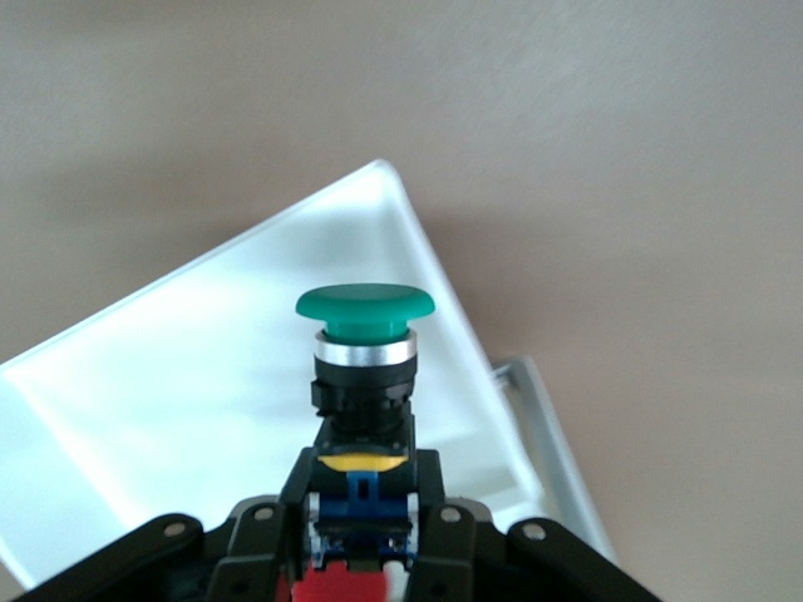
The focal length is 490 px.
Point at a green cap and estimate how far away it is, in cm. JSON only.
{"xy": [364, 314], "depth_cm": 12.8}
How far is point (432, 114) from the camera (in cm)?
28.7
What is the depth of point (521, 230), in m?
0.303
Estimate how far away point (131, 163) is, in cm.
31.2
